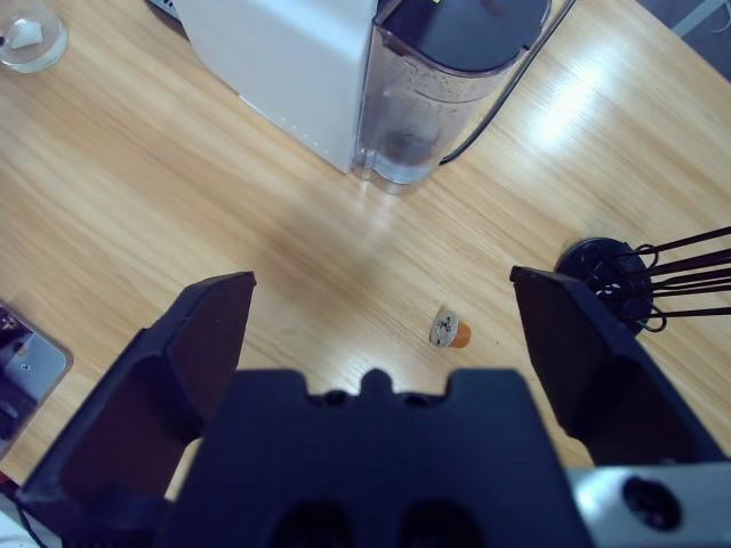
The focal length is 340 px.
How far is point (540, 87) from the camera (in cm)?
37.1
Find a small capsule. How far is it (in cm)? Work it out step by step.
Location: (450, 328)
Edges: (433, 323), (469, 340)
Span in the image = sqrt((469 - 433)^2 + (340 - 323)^2) = 40 px
Actual span ≈ 3.8 cm
Depth = focal length * actual span / span in the image = 340 * 3.8 / 40 = 32.3 cm
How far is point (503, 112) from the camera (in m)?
0.362
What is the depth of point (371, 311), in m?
0.319
